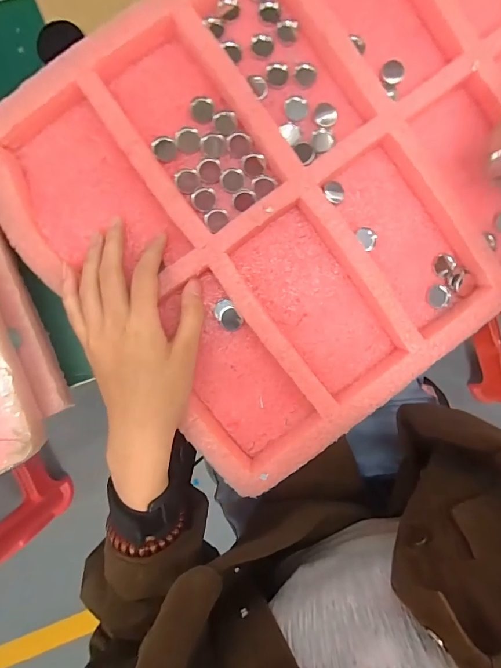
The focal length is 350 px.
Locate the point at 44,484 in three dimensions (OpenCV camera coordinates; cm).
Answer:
(-49.7, 36.3, 85.6)

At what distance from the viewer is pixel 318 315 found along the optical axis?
27.7cm

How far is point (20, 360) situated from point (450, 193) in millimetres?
333

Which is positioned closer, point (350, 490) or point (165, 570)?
point (165, 570)

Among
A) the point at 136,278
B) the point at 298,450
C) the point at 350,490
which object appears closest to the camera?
the point at 136,278

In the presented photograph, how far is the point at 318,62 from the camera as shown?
27.0 centimetres

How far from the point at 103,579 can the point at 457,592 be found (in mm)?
236

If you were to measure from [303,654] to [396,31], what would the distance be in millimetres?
425

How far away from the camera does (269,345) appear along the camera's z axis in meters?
0.259

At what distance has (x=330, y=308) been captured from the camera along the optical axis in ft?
0.910

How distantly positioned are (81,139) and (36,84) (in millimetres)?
42

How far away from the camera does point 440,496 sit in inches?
9.78

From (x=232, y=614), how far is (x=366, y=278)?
25.3 cm

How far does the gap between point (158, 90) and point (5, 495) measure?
4.095ft

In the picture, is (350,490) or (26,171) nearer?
(26,171)

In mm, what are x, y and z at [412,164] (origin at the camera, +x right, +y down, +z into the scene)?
(121, -126, 264)

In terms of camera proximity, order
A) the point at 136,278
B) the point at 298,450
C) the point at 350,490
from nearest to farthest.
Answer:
the point at 136,278 < the point at 298,450 < the point at 350,490

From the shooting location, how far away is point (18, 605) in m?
1.006

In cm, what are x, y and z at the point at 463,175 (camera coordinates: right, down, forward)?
(16.6, -12.4, 27.8)

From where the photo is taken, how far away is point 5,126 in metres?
0.247

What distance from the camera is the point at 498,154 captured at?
0.801ft

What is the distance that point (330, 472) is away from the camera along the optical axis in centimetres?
36.4

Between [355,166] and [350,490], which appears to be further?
[350,490]
